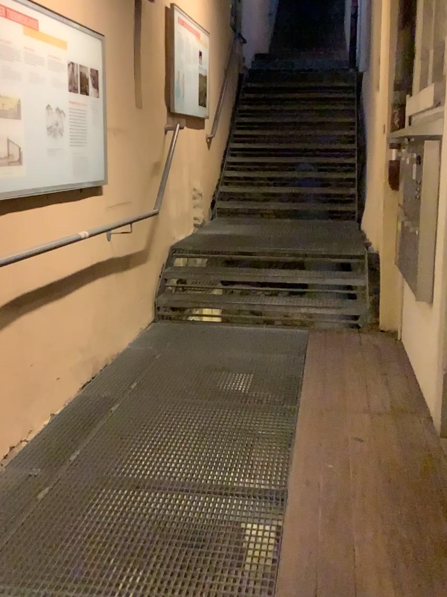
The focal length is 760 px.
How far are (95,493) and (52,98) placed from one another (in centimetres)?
194

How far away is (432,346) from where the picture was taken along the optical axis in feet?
12.6

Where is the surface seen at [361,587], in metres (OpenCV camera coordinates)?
(0.42, 0.88, 2.38)

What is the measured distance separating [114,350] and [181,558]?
2501 mm

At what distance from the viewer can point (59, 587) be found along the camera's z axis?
7.70 feet

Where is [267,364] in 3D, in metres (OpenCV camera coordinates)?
(0.27, 0.40, 4.70)

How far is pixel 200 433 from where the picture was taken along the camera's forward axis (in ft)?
11.9

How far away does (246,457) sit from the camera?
11.0 ft

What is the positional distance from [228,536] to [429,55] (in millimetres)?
2668

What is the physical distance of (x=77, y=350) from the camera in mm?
4282

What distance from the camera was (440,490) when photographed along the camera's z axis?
9.99 feet

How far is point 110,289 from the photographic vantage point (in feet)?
15.7

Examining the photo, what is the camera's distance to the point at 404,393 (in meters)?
4.26

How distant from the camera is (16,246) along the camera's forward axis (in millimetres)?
3442

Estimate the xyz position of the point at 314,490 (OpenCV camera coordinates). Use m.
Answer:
(0.36, 0.75, 3.04)
